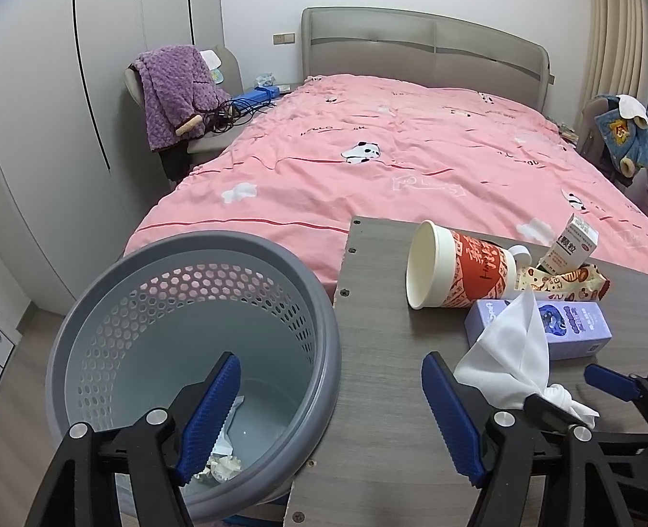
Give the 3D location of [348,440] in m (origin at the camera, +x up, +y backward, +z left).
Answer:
(-0.113, -0.166, -0.015)

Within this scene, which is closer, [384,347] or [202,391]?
[202,391]

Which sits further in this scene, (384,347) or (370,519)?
(384,347)

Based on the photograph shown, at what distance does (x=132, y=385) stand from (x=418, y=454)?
311 mm

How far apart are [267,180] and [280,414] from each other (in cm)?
41.8

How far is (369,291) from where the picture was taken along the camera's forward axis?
0.259 meters

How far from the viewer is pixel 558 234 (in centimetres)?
41.1

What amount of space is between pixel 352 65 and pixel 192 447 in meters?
2.239

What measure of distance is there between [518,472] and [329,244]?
1.342 feet

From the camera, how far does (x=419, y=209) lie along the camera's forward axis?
1.613 feet

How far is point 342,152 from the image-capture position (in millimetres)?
662

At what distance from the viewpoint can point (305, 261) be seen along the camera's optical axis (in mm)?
430

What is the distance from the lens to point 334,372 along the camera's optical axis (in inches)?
7.12

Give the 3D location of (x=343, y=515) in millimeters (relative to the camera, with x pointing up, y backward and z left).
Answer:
(-149, -129, -11)

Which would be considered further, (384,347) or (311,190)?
(311,190)

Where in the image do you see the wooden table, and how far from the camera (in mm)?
(377, 416), 178 mm

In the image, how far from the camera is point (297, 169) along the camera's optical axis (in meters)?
0.595

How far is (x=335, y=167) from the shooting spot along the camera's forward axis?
60.3 centimetres
